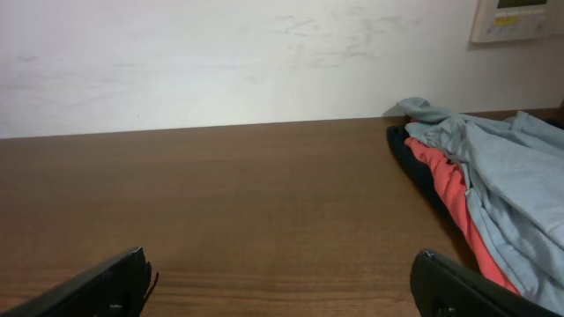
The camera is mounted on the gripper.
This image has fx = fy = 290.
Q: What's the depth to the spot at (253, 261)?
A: Looks like 31 cm.
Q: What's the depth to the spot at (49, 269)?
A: Looks like 32 cm.
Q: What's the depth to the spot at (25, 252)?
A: Looks like 34 cm.
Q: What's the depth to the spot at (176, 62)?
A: Looks like 57 cm.
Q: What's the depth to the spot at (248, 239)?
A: Looks like 33 cm.
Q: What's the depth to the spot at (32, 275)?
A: Looks like 31 cm.
